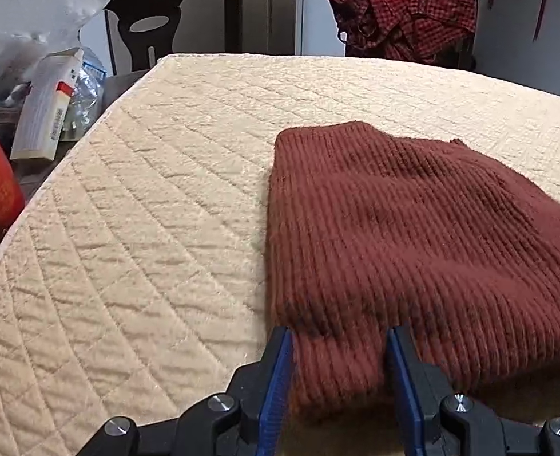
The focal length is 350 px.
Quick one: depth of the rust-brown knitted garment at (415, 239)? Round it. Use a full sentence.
The rust-brown knitted garment at (415, 239) has a depth from the camera of 6 inches.
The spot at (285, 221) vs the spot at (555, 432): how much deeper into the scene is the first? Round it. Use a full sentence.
The camera's distance to the spot at (285, 221) is greater than its distance to the spot at (555, 432) by 5 inches.
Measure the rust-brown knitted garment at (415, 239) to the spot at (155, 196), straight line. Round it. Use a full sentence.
The vector from the rust-brown knitted garment at (415, 239) to the spot at (155, 196) has a length of 7 inches.
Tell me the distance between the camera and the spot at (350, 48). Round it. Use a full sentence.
The depth of the spot at (350, 48) is 38 inches.
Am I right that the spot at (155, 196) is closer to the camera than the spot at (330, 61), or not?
Yes.
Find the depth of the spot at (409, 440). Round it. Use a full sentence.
The spot at (409, 440) appears at a camera distance of 3 inches.
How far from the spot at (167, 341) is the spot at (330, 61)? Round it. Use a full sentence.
distance from the spot at (330, 61) to the spot at (167, 341) is roughly 19 inches
